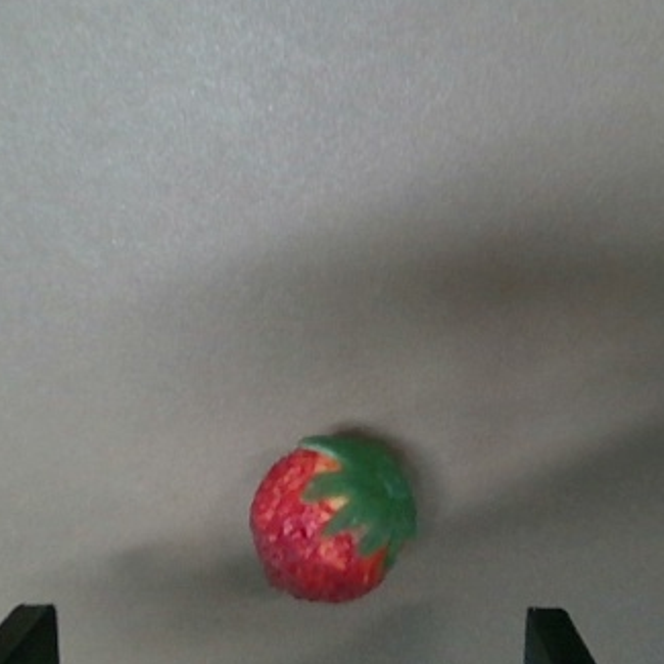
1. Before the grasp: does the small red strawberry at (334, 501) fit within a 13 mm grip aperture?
no
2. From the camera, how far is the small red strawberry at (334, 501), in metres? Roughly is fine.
0.15 m.
